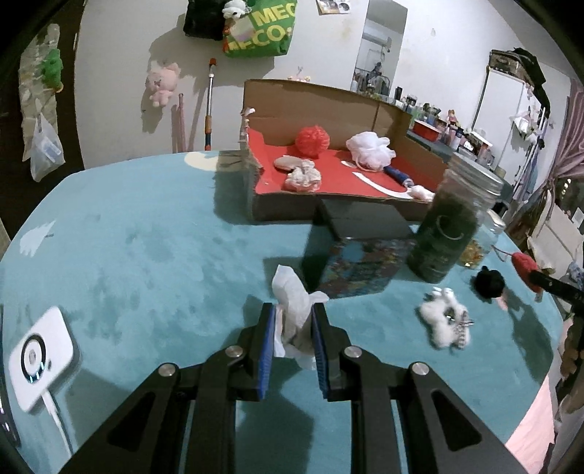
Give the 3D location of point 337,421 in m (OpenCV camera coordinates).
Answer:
(0.026, 0.099, 0.102)

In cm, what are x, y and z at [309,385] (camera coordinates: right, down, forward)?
(1.0, 8.0, 11.8)

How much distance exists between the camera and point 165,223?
202 millimetres

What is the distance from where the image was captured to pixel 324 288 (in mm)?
156

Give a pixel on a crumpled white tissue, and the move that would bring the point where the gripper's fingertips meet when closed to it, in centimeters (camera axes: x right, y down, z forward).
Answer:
[292,303], offset (0.0, -0.9, -1.7)

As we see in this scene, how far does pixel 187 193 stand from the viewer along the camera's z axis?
248 mm

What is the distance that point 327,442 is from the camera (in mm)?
92

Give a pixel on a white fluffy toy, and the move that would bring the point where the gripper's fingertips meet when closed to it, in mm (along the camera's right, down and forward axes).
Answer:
[444, 317], offset (129, 20, 23)

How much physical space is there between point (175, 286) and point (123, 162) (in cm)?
35.1

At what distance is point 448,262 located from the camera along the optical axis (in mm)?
178

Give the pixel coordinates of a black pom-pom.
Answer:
[489, 283]

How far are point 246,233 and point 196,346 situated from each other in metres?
0.12

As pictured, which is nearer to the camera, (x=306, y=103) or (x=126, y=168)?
(x=126, y=168)

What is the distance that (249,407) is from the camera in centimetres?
10.3

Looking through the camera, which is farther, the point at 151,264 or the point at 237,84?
the point at 237,84

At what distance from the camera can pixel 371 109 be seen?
1.239 feet

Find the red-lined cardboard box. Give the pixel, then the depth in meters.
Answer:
(283,208), 0.214 meters

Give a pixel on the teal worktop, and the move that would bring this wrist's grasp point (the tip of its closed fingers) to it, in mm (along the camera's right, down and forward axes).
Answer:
[146, 255], offset (-130, -32, 38)

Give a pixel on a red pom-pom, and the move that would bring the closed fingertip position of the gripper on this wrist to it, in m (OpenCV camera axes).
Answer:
[312, 140], offset (0.033, -0.223, 0.211)

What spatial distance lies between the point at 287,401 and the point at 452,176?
8.16 inches

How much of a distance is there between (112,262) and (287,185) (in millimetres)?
215

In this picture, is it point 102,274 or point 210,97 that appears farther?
point 210,97

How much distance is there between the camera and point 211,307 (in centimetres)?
14.7
